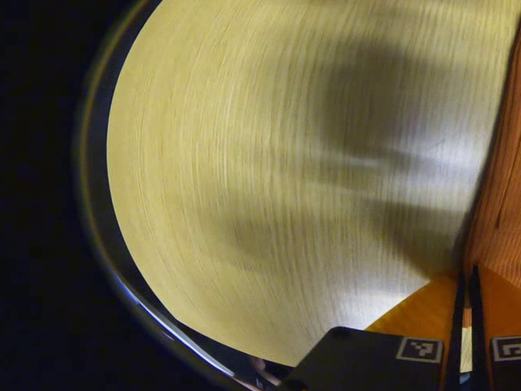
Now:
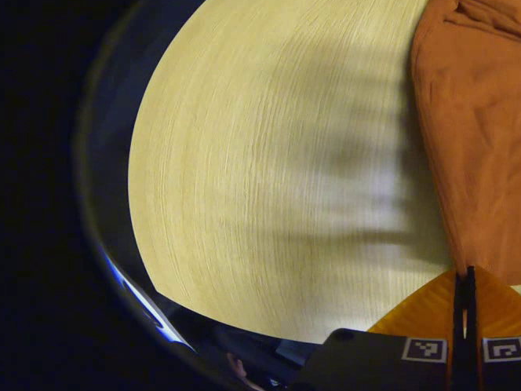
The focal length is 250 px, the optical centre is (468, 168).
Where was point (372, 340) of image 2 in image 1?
on the gripper
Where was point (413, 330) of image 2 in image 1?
on the gripper
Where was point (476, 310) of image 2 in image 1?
on the gripper
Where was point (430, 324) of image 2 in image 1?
on the gripper
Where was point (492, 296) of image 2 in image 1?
on the gripper
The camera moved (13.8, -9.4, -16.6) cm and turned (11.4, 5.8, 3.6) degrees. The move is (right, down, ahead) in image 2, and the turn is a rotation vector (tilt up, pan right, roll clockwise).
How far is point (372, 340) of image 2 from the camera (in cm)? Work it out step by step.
Match in image 1: it moves with the camera, so can't triangulate
Estimated depth ≈ 6.4 cm
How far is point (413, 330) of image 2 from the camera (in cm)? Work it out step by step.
Match in image 1: it moves with the camera, so can't triangulate
Estimated depth ≈ 7.8 cm
